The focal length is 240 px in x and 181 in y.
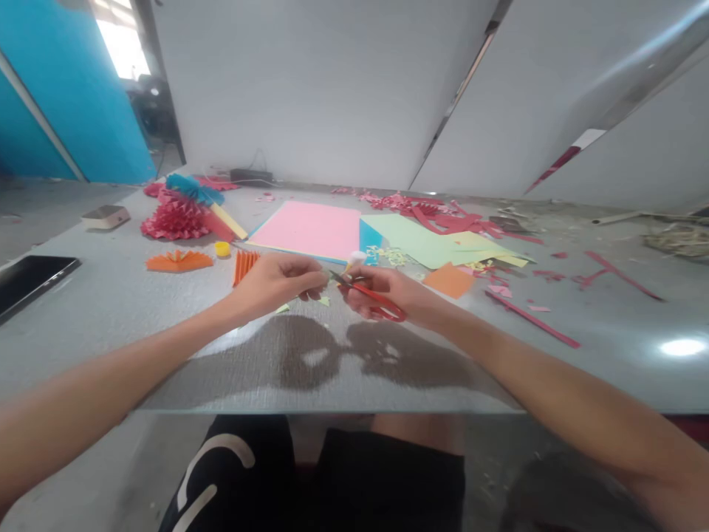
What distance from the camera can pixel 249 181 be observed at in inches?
28.80

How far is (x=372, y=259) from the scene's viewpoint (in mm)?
492

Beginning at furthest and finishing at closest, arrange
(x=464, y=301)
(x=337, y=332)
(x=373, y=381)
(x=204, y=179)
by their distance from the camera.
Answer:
(x=204, y=179) > (x=464, y=301) > (x=337, y=332) > (x=373, y=381)

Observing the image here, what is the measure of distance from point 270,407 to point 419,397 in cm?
15.8

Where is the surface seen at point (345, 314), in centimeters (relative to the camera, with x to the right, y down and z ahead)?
(-1.5, 9.4, 34.7)

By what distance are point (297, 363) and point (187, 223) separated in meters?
0.404

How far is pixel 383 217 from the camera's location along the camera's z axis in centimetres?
70.7

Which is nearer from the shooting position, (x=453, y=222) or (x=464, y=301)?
(x=464, y=301)

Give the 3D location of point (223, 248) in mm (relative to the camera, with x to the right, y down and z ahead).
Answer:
(-236, -42, 389)

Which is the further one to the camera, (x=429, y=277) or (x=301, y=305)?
(x=429, y=277)

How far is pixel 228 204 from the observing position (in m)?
0.587

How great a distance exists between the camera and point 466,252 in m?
0.577

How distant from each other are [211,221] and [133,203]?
11.86 inches

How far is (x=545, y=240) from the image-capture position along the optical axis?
788 millimetres

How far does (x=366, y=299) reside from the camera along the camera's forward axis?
0.247 meters

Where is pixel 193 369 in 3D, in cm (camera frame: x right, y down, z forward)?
(-17.3, 15.0, 22.5)

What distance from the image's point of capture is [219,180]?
732mm

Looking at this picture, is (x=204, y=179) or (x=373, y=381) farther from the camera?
(x=204, y=179)

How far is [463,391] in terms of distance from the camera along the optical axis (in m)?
0.295

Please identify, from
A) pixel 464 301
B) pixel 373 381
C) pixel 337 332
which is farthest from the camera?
pixel 464 301

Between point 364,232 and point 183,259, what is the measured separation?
408 millimetres

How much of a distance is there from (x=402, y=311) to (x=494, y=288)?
0.324 meters

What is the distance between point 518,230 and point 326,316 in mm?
739
